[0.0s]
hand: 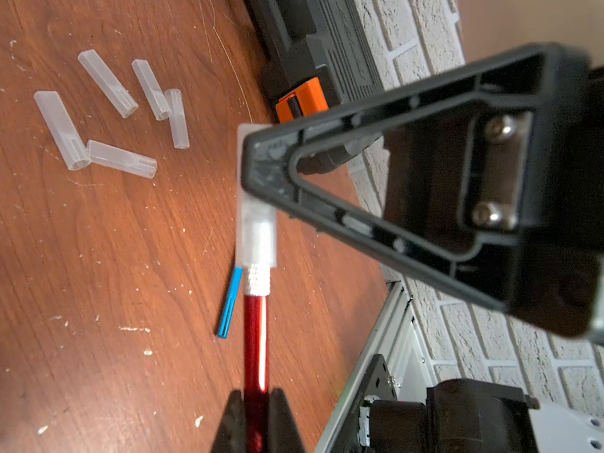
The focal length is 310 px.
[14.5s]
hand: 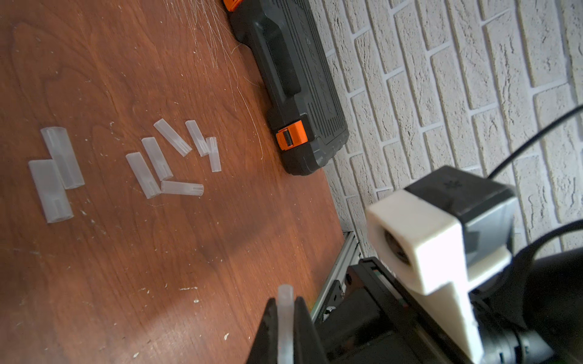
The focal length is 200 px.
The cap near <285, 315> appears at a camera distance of 0.078 metres.
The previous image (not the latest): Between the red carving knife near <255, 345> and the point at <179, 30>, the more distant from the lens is the point at <179, 30>.
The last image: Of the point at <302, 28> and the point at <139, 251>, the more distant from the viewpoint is the point at <302, 28>.
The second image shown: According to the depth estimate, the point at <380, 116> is 0.549 metres from the camera.
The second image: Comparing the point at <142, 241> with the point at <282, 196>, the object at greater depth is the point at <282, 196>.
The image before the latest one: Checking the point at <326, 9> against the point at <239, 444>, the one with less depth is the point at <239, 444>.
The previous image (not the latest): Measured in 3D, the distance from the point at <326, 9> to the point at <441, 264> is 0.367 metres.
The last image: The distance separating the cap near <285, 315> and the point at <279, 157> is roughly 0.333 metres.
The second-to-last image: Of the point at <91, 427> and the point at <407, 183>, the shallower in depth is the point at <407, 183>.
